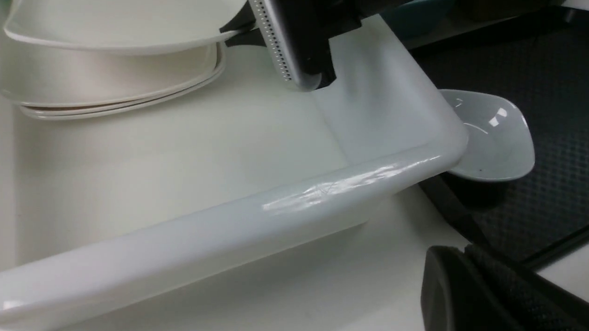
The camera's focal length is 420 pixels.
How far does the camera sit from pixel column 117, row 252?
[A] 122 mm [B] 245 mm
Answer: B
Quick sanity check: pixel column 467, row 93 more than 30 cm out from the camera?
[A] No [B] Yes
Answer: B
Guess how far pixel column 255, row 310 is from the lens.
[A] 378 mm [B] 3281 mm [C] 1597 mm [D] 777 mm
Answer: A
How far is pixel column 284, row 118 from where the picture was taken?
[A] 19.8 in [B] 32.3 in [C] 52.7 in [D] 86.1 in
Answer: A
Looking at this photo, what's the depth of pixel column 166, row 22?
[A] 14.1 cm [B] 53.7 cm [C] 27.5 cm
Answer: B
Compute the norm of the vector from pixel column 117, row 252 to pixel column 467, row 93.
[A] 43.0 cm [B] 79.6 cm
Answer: A
